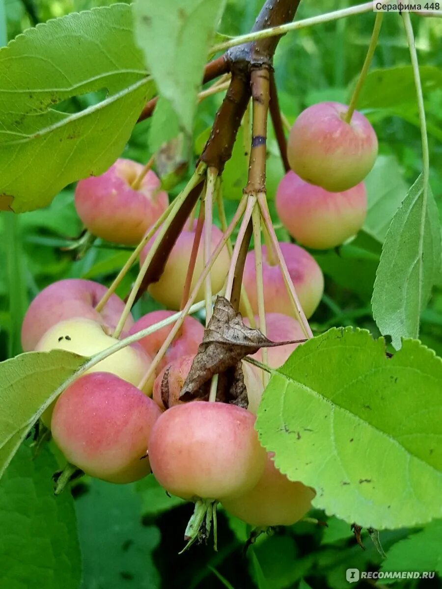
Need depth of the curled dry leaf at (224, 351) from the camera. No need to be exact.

257 millimeters

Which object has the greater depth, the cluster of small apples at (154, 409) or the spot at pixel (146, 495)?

the spot at pixel (146, 495)

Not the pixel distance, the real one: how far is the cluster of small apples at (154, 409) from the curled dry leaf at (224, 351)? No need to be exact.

27 millimeters

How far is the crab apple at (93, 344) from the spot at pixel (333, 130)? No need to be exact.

111 millimeters

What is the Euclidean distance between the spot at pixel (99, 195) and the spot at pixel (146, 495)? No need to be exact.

123 millimeters

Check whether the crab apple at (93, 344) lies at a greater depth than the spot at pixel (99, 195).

no

